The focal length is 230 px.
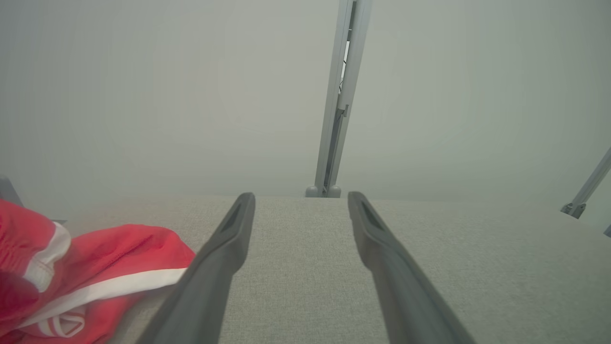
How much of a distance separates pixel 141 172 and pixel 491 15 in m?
1.033

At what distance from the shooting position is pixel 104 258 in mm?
229

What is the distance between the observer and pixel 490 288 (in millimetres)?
295

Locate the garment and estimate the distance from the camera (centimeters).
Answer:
(90, 277), 21.8 centimeters

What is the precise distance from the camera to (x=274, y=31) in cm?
54.1

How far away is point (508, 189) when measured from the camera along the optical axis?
0.835 m

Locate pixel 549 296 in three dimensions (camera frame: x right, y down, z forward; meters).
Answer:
(0.321, 0.151, 0.291)

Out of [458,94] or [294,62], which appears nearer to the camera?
[294,62]

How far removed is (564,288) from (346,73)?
0.590 metres

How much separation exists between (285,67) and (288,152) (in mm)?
228

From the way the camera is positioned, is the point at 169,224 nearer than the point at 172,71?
Yes

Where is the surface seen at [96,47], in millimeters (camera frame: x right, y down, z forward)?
(-485, -311, 516)

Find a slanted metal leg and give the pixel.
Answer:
(584, 191)

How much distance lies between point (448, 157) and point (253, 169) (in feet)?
2.052

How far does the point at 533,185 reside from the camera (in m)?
0.834

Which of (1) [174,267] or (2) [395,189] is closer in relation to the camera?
(1) [174,267]

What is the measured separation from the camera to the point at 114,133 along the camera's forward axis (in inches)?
24.26

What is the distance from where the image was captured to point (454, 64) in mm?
615

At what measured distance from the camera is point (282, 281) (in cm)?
27.9
